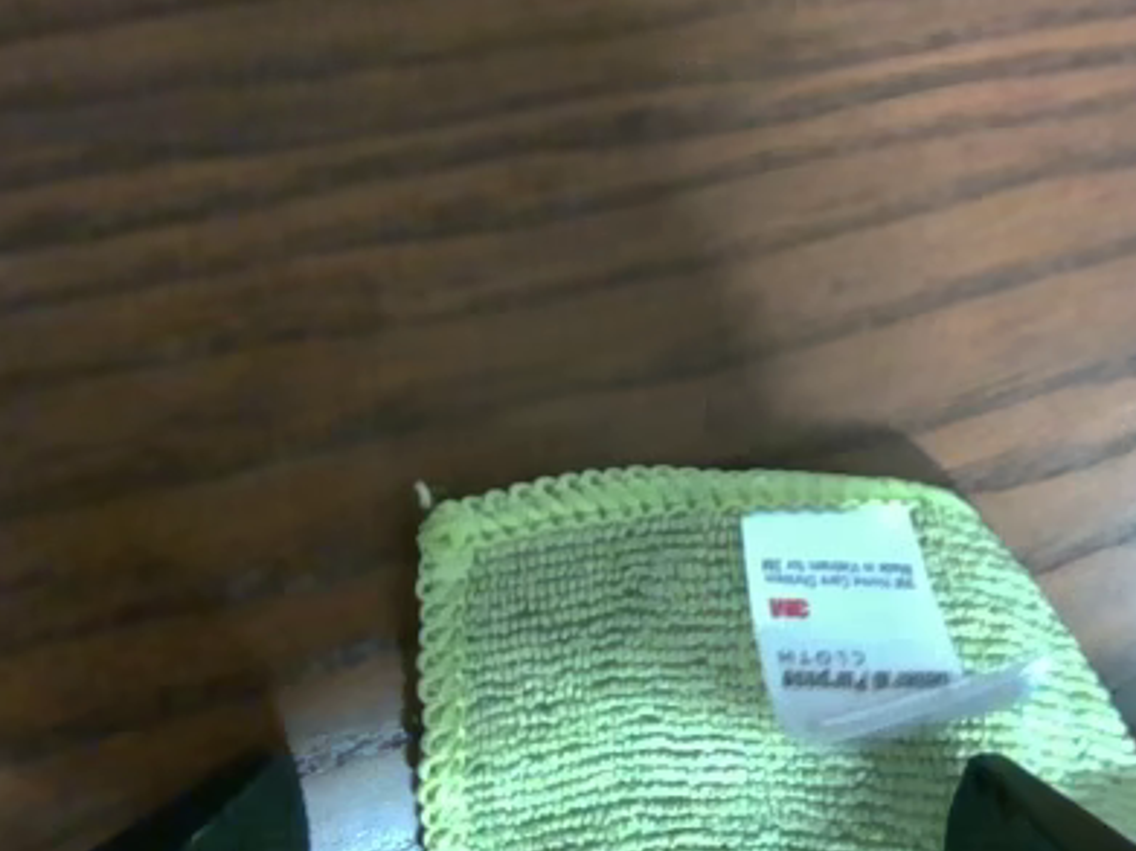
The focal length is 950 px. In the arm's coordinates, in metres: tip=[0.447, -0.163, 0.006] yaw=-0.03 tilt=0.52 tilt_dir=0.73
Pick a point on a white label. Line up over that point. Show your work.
White label: at (852, 637)
Spot straight below the gripper: (583, 773)
Offset right in the picture ~ 0.031 m
Offset up in the picture ~ 0.014 m
Picture right, in the arm's axes = (cos(yaw), sin(yaw)) = (cos(-0.03), sin(-0.03)) = (1.000, -0.030)
Picture up, in the arm's axes = (-sin(yaw), cos(yaw)) = (0.030, 1.000)
Move = offset right * picture right + offset up * picture up = 0.031 * (1.000, -0.030) + 0.014 * (0.030, 1.000) = (0.031, 0.013) m
Goal = tip + move = (0.447, -0.163) + (0.031, 0.013) = (0.478, -0.150) m
Distance to move = sqrt(0.031**2 + 0.013**2) = 0.034 m
Already lined up (within 0.02 m)? 0.034 >= 0.02, so no
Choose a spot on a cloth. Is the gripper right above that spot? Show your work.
Cloth: at (663, 846)
Spot straight below the gripper: (583, 773)
Offset right in the picture ~ 0.008 m
Offset up in the picture ~ -0.008 m
Picture right, in the arm's axes = (cos(yaw), sin(yaw)) = (cos(-0.03), sin(-0.03)) = (1.000, -0.030)
Picture up, in the arm's axes = (-sin(yaw), cos(yaw)) = (0.030, 1.000)
Move = offset right * picture right + offset up * picture up = 0.008 * (1.000, -0.030) + (-0.008) * (0.030, 1.000) = (0.008, -0.008) m
Goal = tip + move = (0.447, -0.163) + (0.008, -0.008) = (0.455, -0.171) m
Distance to move = sqrt(0.008**2 + (-0.008)**2) = 0.011 m
Lined up (within 0.02 m)? 0.011 < 0.02, so yes
